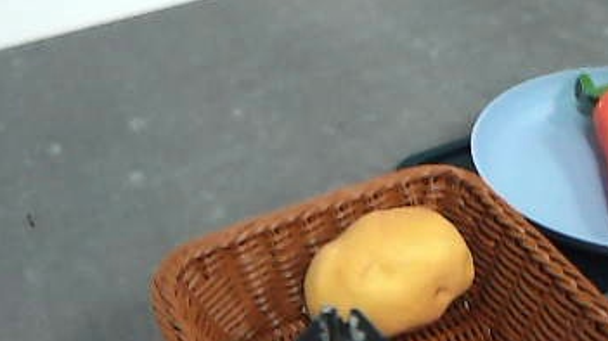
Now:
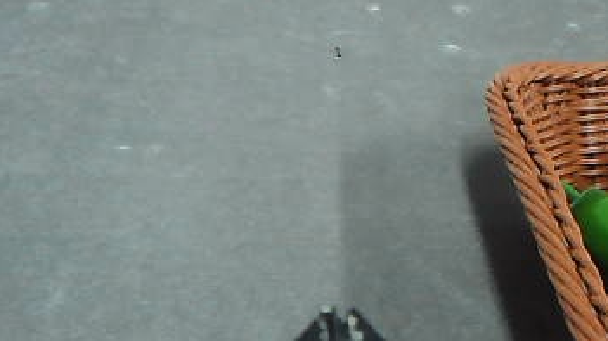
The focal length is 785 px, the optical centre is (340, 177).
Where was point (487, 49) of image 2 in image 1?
[167, 169]
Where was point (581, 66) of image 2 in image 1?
[224, 235]
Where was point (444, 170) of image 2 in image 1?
[149, 333]
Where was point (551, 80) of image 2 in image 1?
[204, 256]
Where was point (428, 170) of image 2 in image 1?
[136, 338]
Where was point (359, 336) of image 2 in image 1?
on the gripper
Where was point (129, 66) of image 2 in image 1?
out of view
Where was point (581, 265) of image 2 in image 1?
out of view
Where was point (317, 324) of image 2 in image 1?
on the gripper
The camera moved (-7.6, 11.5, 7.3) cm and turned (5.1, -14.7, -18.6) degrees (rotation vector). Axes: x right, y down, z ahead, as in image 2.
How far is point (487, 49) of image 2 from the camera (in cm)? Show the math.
Same point in image 1: (167, 169)
Lens distortion: small
Without the rotation = (167, 169) rotated by (-5.1, 14.7, 18.6) degrees = (368, 216)
Disparity in y = 216 - 49 = 167 px
Pixels from centre = 216 - 177 = 39 px
Depth = (focal length × move down - pixels from centre × move ahead) / disparity = (785 × 11.5 - 39 × 7.3) / 167 = (9027.5 - 284.7) / 167 = 8742.8 / 167 = 52.4 cm
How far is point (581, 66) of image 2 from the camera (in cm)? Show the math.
Same point in image 1: (224, 235)
Lens distortion: small
Without the rotation = (224, 235) rotated by (-5.1, 14.7, 18.6) degrees = (399, 297)
Disparity in y = 297 - 66 = 231 px
Pixels from centre = 297 - 177 = 120 px
Depth = (focal length × move down - pixels from centre × move ahead) / disparity = (785 × 11.5 - 120 × 7.3) / 231 = (9027.5 - 876) / 231 = 8151.5 / 231 = 35.3 cm
